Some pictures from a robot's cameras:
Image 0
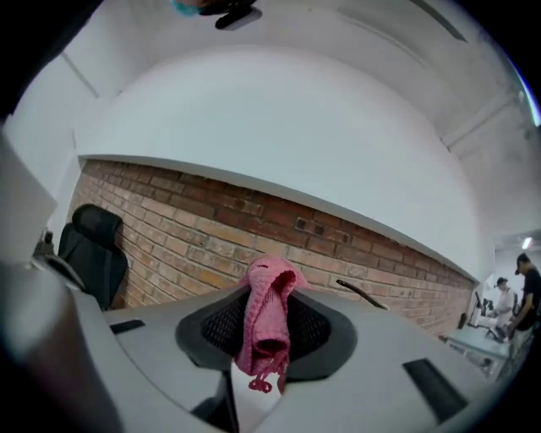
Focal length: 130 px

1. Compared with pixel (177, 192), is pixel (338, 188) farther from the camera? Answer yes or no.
no
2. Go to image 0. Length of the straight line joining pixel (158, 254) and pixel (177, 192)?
roughly 11.2 inches
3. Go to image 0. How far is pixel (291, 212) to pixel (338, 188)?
roughly 7.7 inches
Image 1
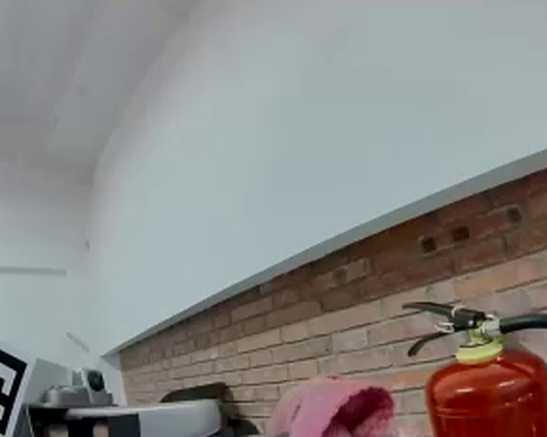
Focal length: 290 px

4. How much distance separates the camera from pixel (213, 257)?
roughly 36.6 inches
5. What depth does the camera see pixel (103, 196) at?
roughly 87.9 inches
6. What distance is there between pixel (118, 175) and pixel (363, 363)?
roughly 77.3 inches
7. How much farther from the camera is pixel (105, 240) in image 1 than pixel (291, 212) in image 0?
58.9 inches
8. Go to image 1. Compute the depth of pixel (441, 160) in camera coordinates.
roughly 19.0 inches
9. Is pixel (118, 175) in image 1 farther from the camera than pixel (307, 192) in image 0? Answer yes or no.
yes
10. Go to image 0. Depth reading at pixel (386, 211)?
roughly 13.9 inches
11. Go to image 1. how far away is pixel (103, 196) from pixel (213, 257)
roughly 69.5 inches
